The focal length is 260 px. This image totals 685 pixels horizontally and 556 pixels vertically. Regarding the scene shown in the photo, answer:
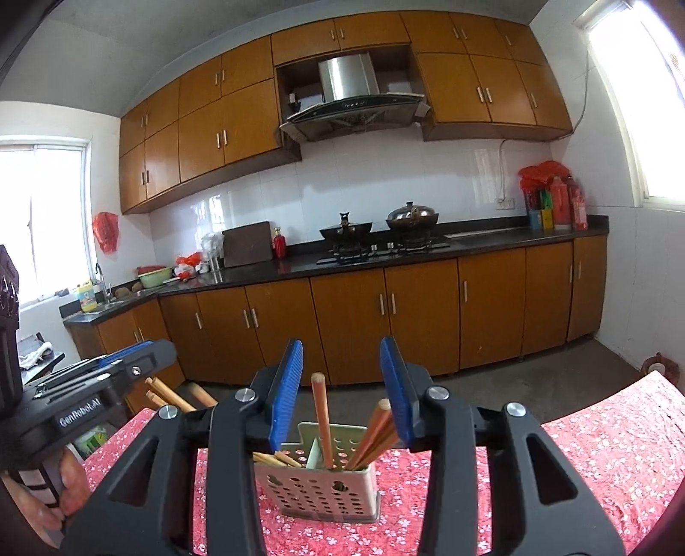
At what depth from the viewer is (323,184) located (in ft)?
5.968

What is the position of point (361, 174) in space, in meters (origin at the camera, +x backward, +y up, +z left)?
(-1.769, 0.734, -0.134)

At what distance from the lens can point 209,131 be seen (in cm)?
145.6

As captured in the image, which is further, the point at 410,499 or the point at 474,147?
the point at 474,147

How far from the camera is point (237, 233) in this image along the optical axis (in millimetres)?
1923

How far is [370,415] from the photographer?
1256mm

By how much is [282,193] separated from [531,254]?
1.714 meters

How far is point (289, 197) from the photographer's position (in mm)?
1873

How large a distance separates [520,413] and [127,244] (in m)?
2.647

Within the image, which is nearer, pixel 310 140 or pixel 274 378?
pixel 274 378

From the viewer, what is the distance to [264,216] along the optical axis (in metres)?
1.928

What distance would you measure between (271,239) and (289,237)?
133 millimetres

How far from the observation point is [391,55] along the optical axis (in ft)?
4.360

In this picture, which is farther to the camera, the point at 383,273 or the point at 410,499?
the point at 383,273

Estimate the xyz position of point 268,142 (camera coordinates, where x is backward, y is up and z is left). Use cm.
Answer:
(-143.3, 83.7, 45.2)

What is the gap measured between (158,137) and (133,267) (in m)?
1.168

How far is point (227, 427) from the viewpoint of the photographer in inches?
2.53
